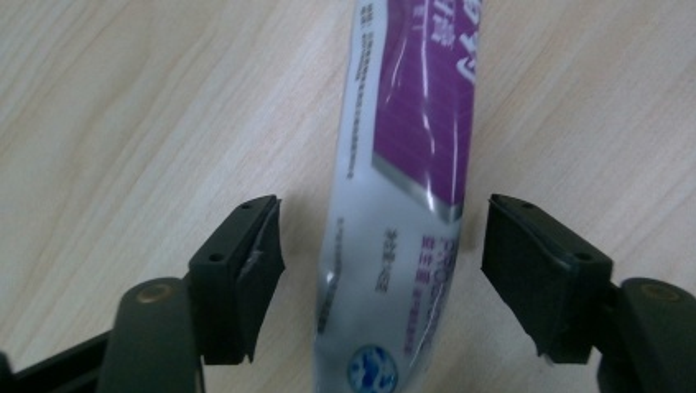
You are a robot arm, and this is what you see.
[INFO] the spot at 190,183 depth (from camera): 11.7 cm
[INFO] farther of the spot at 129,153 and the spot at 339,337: The spot at 129,153
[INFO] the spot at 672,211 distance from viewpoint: 11.4 cm
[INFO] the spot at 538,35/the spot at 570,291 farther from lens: The spot at 538,35
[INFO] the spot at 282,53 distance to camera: 11.4 cm
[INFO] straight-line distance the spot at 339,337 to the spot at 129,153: 8.9 cm
